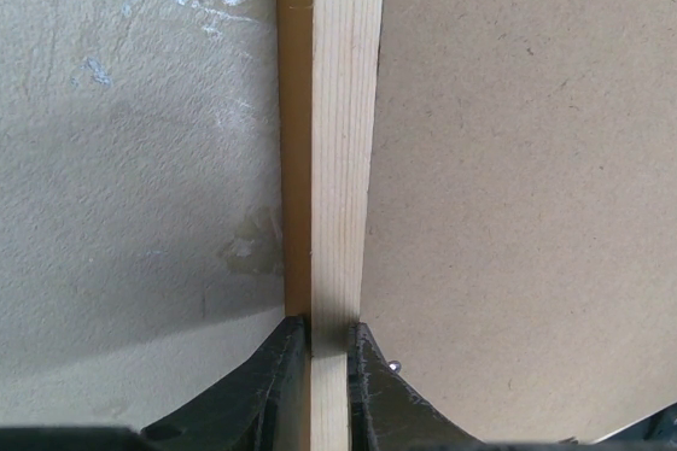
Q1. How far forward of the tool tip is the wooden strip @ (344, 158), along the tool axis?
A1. 1.4 cm.

